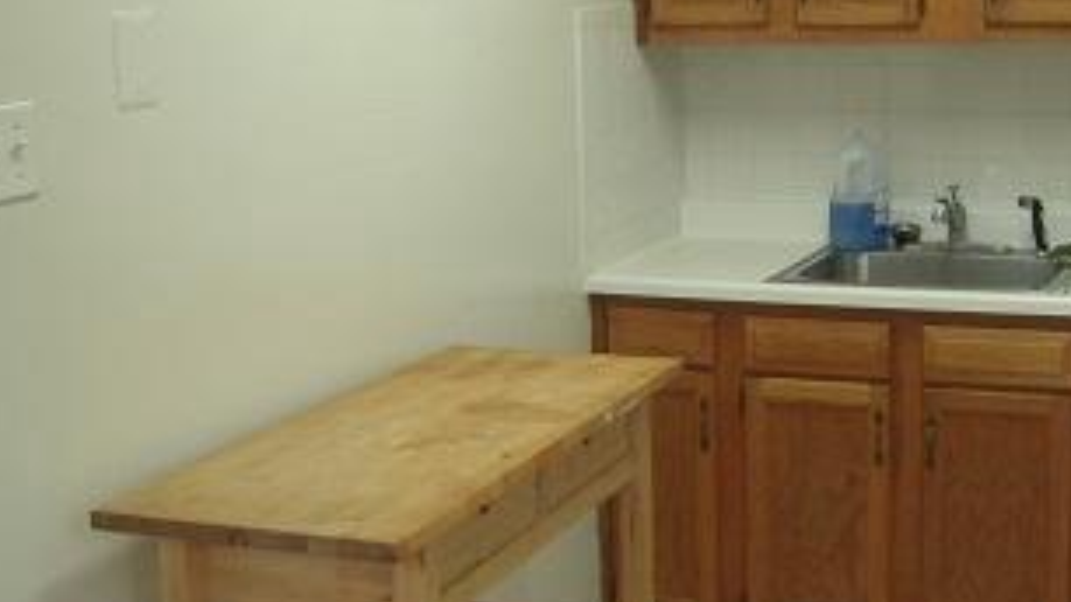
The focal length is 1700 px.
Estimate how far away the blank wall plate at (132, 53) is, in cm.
220.6
